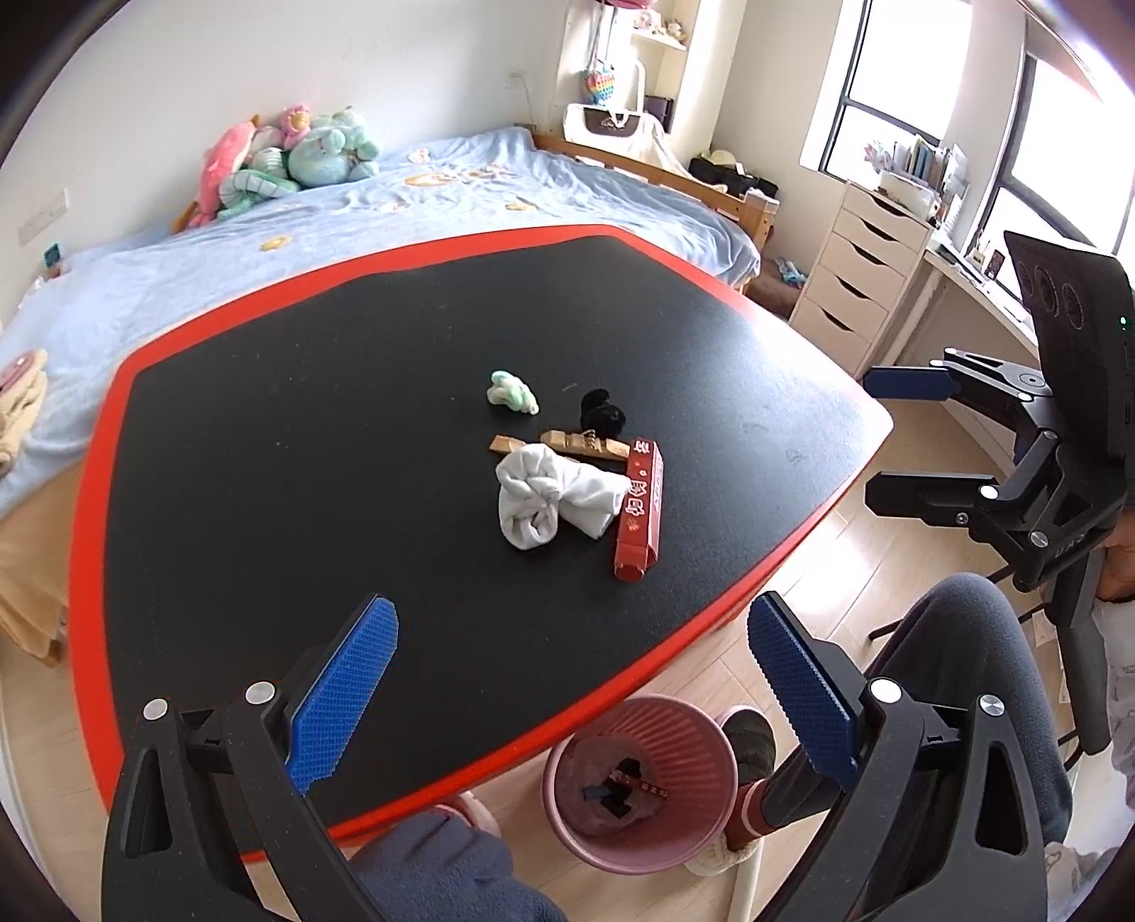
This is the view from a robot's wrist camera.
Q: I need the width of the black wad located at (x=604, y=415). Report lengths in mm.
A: ~28 millimetres.
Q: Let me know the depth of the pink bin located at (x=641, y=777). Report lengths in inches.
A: ~20.4 inches.
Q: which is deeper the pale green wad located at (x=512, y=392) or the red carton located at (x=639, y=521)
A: The pale green wad.
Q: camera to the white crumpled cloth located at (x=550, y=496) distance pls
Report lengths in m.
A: ~0.210 metres.
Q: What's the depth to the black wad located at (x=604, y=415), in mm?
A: ~270 millimetres.
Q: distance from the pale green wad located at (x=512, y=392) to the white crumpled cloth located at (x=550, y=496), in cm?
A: ~9.9 centimetres.
